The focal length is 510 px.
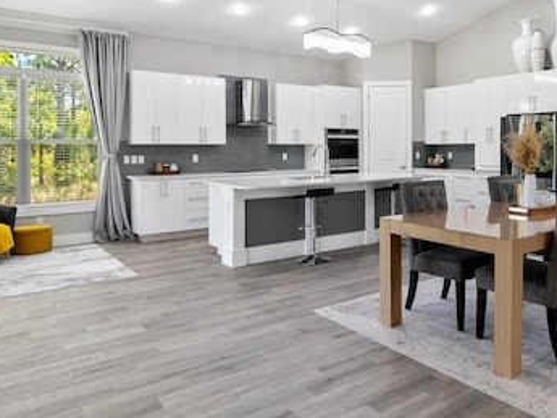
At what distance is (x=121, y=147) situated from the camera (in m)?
7.09

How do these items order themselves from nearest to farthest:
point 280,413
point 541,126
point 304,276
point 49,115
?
1. point 280,413
2. point 304,276
3. point 541,126
4. point 49,115

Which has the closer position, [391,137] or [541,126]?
[541,126]

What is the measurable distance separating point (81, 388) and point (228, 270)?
7.70 ft

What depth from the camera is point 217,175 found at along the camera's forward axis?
717 centimetres

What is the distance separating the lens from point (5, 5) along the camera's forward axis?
6.17 meters

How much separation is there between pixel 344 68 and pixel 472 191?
11.0 feet

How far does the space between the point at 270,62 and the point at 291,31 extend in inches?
35.9

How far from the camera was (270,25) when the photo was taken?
693cm

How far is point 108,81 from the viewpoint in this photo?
679 centimetres

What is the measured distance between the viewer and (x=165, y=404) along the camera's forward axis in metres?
2.50

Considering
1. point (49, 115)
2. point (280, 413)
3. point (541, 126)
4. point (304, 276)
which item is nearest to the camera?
point (280, 413)

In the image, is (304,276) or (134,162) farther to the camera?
(134,162)

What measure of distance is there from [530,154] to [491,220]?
53cm

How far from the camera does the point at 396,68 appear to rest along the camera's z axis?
7.78m

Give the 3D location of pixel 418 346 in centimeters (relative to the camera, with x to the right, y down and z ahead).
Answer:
(82, 79, 289)

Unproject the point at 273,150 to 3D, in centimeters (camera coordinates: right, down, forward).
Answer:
(-4, -94, 813)

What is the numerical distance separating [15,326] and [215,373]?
1691mm

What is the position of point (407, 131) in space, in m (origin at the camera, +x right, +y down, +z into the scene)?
(2.02, -1.21, 7.62)

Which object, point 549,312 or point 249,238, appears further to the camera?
point 249,238

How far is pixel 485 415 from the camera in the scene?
2.13 metres

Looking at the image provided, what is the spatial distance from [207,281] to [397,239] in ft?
6.78

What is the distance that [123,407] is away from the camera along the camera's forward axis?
250 centimetres
